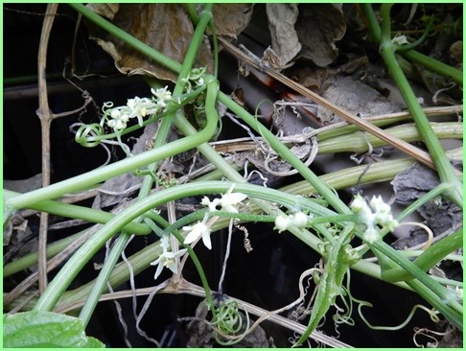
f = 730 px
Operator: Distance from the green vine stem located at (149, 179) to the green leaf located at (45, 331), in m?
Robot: About 0.088 m.
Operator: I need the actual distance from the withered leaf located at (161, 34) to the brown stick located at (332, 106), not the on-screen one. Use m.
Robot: ~0.090 m
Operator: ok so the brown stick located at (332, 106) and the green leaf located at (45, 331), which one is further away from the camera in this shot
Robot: The more distant is the brown stick.
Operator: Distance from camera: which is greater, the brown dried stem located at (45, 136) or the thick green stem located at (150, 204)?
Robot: The brown dried stem is deeper.
